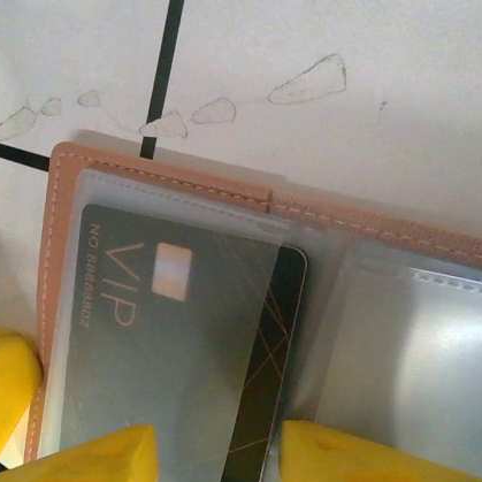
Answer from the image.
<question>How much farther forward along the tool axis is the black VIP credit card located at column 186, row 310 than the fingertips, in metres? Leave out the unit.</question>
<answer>0.015</answer>
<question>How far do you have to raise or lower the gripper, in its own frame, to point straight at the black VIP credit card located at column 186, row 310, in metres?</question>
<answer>up: 0.024</answer>
